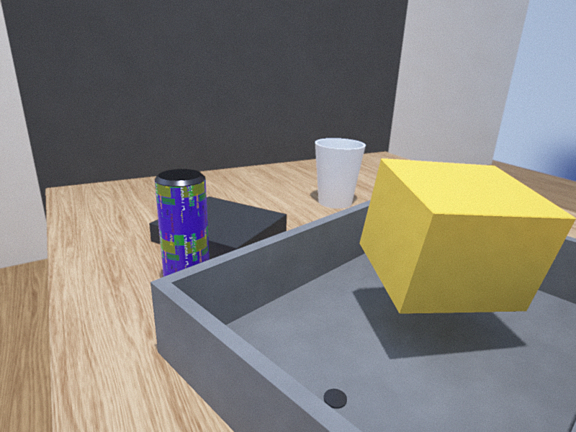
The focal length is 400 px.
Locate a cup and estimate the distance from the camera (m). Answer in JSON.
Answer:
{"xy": [338, 171], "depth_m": 0.694}

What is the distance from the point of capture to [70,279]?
18.87 inches

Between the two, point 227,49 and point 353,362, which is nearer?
point 353,362

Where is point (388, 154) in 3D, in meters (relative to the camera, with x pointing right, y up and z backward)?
(0.283, 0.174, -1.139)

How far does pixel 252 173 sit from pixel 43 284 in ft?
5.914

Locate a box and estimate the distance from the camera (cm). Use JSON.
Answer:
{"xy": [459, 237], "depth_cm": 31.0}

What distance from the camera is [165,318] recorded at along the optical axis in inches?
13.32

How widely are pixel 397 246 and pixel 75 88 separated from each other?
26.61 inches

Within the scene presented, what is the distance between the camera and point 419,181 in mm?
347

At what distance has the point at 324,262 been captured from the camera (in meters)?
0.498

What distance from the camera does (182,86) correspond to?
2.728ft

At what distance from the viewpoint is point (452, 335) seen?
1.323 feet

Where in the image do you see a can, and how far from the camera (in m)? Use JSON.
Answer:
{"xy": [182, 219], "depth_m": 0.422}

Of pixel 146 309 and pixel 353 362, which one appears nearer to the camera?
pixel 353 362

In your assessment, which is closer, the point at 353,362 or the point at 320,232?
the point at 353,362

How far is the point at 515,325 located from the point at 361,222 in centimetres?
20.7

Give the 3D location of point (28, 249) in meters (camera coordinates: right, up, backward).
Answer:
(-1.505, -0.194, -2.343)

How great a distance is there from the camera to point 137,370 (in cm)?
34.9

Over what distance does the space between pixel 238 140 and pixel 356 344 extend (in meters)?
0.649

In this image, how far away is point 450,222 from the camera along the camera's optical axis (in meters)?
0.302

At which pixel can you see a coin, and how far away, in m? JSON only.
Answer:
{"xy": [335, 398], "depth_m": 0.323}
